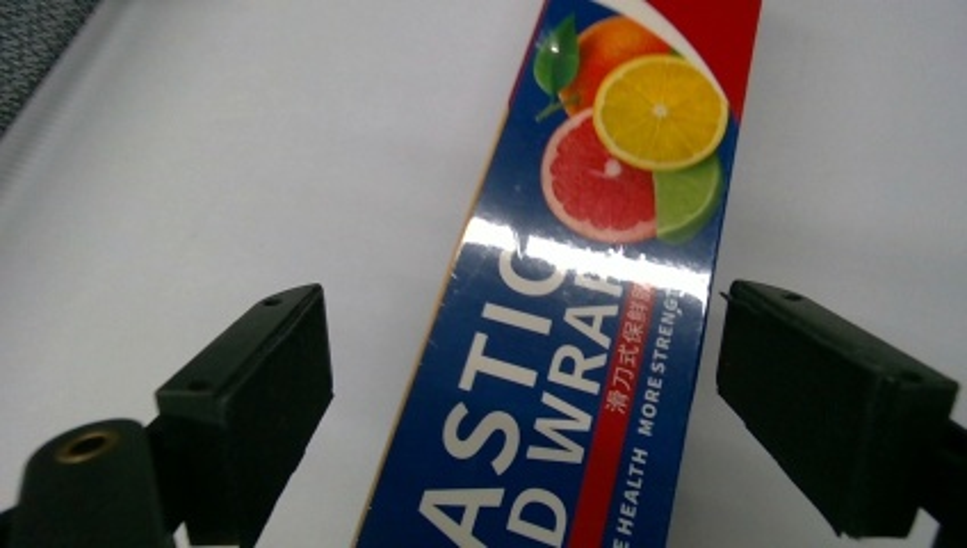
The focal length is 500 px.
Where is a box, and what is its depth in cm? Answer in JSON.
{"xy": [532, 462], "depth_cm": 8.9}
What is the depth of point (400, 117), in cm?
18.7
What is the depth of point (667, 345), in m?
0.094
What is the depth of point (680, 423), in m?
0.089
